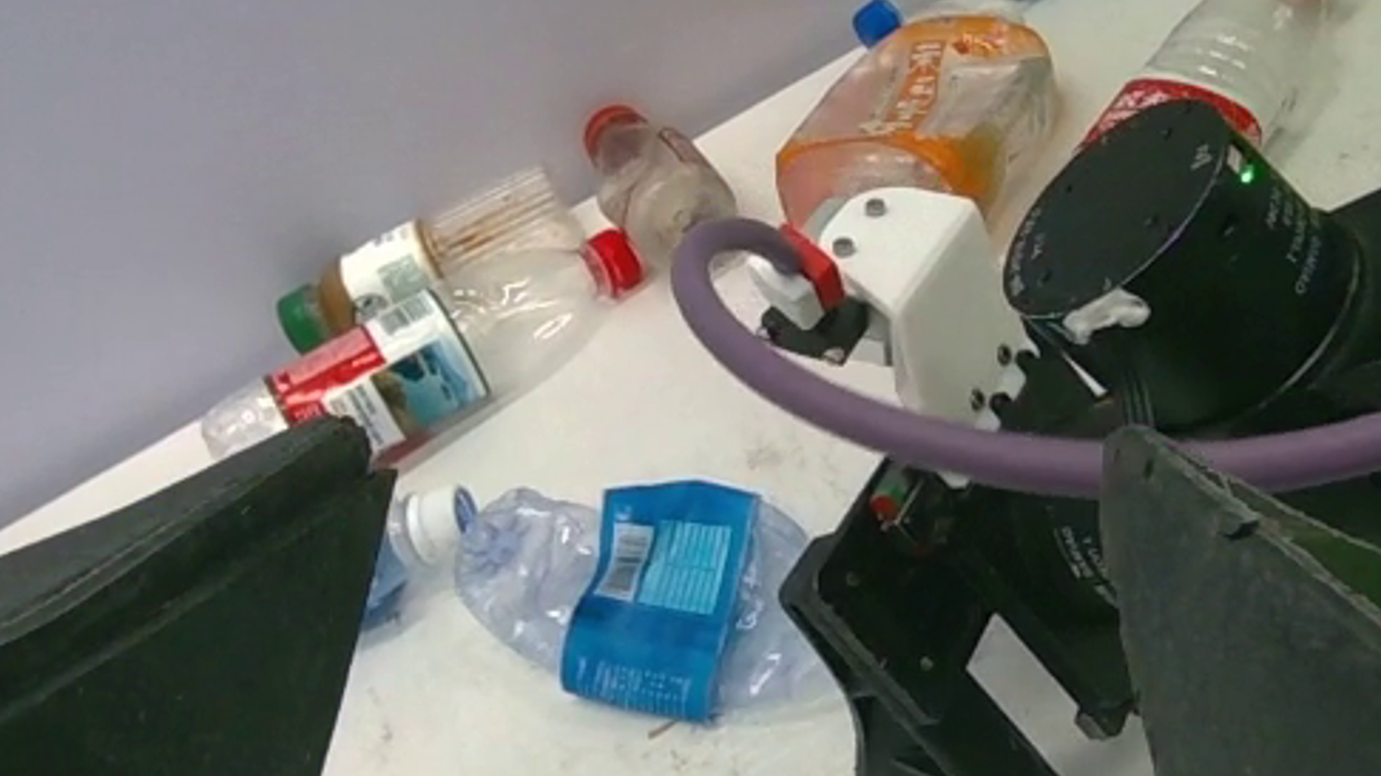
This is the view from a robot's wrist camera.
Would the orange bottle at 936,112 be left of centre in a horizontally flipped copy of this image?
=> yes
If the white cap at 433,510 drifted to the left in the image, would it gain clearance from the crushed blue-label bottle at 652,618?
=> yes
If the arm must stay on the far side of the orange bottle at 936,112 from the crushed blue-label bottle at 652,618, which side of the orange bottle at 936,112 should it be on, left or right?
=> right
